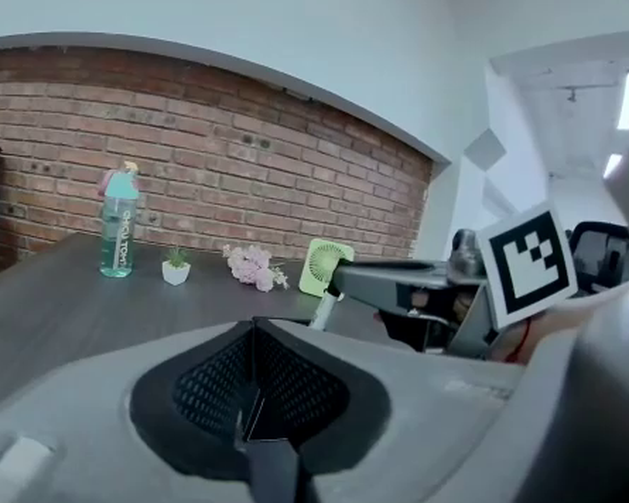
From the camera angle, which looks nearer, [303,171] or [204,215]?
[204,215]

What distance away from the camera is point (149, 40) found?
1.043 feet

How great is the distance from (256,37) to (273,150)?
1.374ft

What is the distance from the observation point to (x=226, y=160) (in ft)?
2.235

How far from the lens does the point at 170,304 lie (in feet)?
1.256

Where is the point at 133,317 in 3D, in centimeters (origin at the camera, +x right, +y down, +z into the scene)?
(-32.0, 13.7, 30.1)

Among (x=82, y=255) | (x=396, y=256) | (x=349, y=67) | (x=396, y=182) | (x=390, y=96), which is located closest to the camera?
(x=82, y=255)

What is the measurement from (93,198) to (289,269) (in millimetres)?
776

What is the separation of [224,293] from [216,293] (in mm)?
18

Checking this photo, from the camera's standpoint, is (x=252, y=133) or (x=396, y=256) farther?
(x=396, y=256)

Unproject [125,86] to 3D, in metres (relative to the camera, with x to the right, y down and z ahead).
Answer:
(-0.624, -0.559, 0.404)

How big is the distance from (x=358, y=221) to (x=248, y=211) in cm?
55.7

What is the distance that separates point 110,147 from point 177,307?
24.35 inches

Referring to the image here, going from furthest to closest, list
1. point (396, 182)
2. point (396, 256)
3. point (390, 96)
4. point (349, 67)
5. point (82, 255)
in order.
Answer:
point (396, 256) > point (396, 182) > point (390, 96) > point (349, 67) > point (82, 255)

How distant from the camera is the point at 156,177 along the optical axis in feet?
1.873

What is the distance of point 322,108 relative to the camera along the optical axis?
0.806m

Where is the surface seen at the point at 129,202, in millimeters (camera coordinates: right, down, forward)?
(-405, -98, 349)

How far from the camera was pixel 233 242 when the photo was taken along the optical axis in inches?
31.16

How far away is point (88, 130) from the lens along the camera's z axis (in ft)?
1.271

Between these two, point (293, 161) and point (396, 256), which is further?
point (396, 256)

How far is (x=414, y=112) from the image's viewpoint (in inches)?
35.56

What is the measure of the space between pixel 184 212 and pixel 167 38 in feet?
1.964

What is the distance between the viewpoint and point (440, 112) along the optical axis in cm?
100.8
